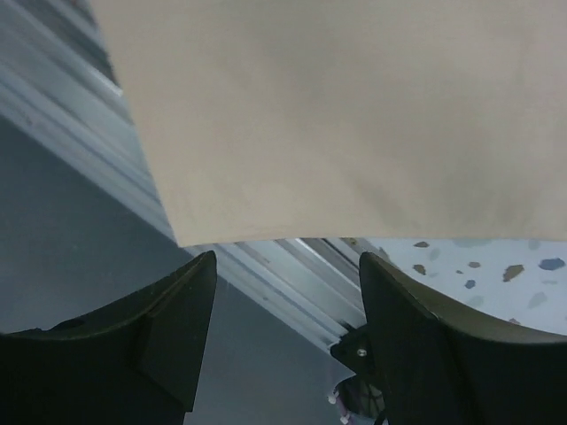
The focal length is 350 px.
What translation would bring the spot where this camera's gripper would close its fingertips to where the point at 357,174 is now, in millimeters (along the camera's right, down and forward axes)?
(47, -47, 87)

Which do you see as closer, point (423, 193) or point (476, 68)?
point (476, 68)

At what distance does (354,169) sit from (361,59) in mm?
69

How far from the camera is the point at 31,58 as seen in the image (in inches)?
9.39

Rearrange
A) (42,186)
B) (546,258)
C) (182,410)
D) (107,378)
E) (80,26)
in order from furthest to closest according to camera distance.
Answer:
(42,186)
(546,258)
(80,26)
(182,410)
(107,378)

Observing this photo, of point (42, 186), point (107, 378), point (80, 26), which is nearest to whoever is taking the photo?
point (107, 378)

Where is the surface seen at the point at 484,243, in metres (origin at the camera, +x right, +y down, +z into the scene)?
(0.141, 0.019, 0.251)

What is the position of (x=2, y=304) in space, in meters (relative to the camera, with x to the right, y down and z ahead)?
(-0.364, 0.109, 0.435)

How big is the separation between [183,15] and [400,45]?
0.410 ft

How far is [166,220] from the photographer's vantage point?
0.297 metres

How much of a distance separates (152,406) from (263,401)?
405mm

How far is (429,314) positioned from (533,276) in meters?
0.233

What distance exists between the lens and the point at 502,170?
0.216 metres

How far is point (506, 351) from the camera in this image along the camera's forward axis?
4.9 cm

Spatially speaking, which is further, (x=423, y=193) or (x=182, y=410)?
(x=423, y=193)

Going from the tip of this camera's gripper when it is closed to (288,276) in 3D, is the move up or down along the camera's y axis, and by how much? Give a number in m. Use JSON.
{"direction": "down", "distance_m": 0.034}

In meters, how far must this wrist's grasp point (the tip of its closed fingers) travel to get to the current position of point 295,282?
0.166

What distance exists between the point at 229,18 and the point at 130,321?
183 millimetres

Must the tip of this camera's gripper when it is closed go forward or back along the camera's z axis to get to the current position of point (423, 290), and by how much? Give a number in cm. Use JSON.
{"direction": "back", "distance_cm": 5.0}

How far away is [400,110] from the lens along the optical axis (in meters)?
0.207

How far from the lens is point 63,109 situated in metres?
0.256

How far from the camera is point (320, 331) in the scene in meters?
0.339

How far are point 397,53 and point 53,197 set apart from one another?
304 millimetres

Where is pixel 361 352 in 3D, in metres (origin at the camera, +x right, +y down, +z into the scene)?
(0.069, 0.131, 0.336)

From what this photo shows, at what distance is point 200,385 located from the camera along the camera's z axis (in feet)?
1.466

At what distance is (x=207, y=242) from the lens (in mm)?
294

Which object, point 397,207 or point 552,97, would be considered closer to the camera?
point 552,97
